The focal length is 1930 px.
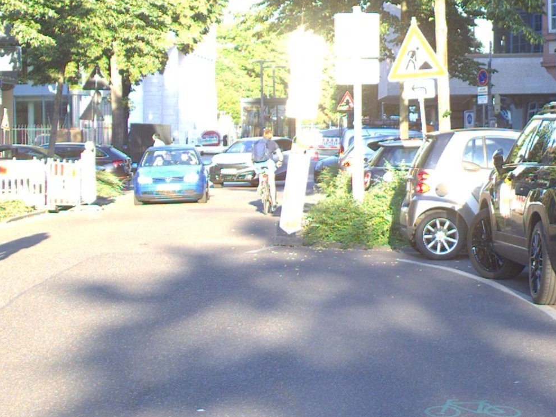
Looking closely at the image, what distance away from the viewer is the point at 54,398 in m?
11.2

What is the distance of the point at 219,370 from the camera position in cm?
1256

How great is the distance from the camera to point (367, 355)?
13311 millimetres

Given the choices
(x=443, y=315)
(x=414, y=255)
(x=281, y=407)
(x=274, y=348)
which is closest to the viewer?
(x=281, y=407)

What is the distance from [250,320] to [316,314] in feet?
2.86

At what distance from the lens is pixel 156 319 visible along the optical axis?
15804mm

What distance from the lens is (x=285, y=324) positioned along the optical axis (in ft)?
50.5

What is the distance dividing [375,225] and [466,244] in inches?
121

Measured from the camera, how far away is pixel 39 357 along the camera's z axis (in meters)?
13.4

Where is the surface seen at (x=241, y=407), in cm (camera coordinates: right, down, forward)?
(-20, 111, 1090)

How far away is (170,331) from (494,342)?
2.55 metres

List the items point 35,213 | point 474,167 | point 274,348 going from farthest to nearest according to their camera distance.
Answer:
point 35,213 > point 474,167 > point 274,348

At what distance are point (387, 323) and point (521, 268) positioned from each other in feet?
13.1

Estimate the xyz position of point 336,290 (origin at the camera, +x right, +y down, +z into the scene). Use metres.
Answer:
(0.56, 0.78, 18.50)

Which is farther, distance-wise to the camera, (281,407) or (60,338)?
(60,338)

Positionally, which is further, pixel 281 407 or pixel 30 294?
pixel 30 294

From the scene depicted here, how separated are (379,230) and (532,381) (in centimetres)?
1371

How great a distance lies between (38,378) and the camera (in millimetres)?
12204

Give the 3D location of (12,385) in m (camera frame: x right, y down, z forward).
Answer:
(-1.61, 1.07, 11.86)

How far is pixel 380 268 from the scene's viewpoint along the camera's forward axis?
21.2 m

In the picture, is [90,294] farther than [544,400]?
Yes

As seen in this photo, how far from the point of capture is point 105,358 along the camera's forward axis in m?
13.3

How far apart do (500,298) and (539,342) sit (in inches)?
142
